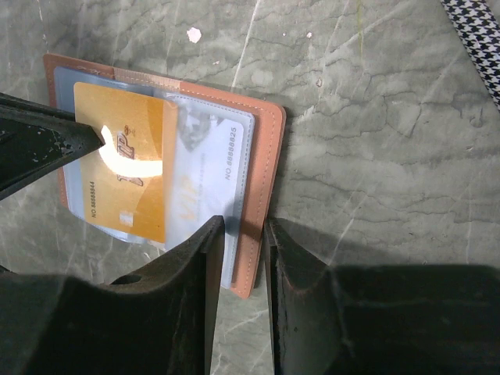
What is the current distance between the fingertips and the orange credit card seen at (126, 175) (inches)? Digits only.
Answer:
3
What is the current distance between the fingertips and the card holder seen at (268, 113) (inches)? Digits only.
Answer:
2
